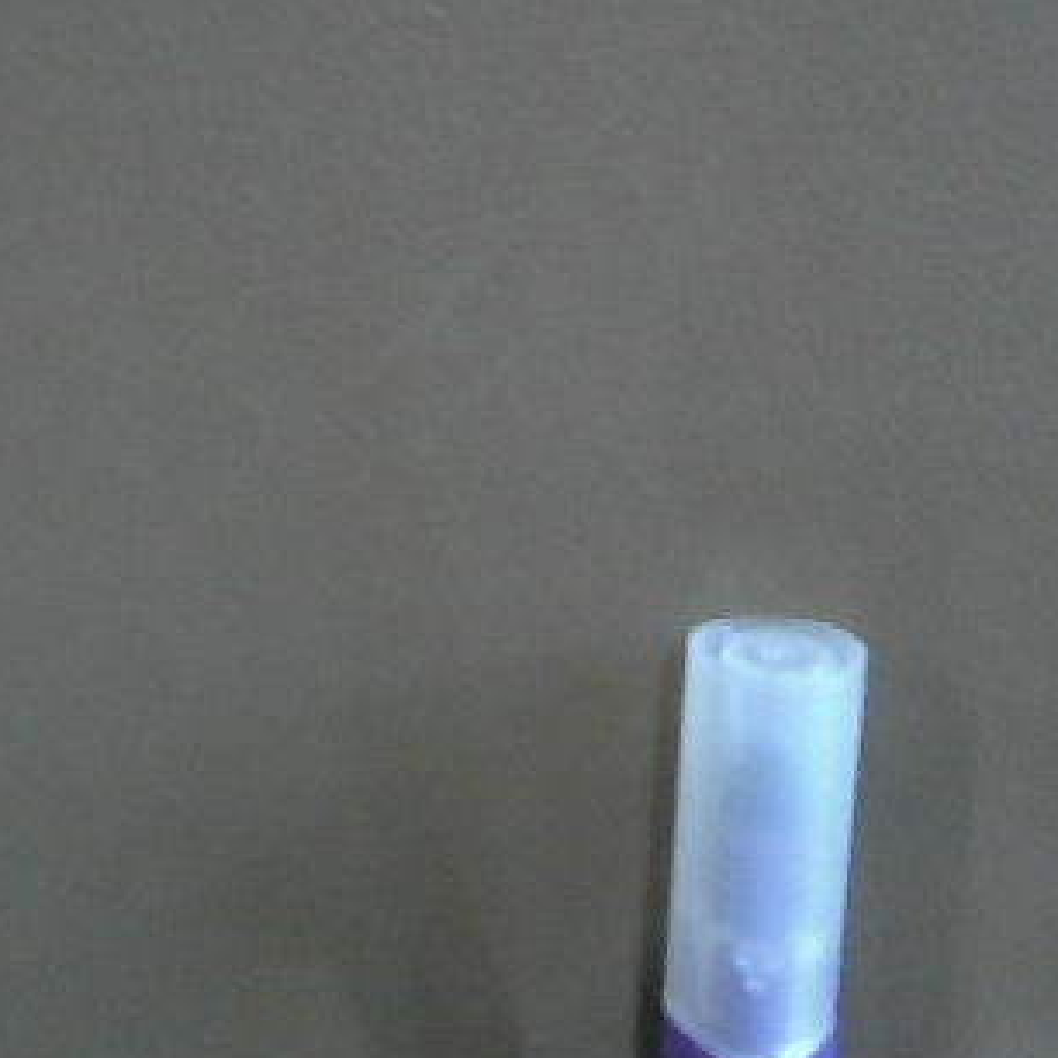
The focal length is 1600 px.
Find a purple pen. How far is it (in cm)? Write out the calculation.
Location: (765, 914)
Endpoints: (673, 898), (842, 912)
Size in pixels = √((842 − 673)² + (912 − 898)²) = 170 px
True size ≈ 1.5 cm
Depth = focal length × true size ÷ size in pixels = 1600 × 1.5 ÷ 170 = 14.1 cm
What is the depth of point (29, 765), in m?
0.145
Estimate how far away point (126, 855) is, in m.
0.147
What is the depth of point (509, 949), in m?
0.150
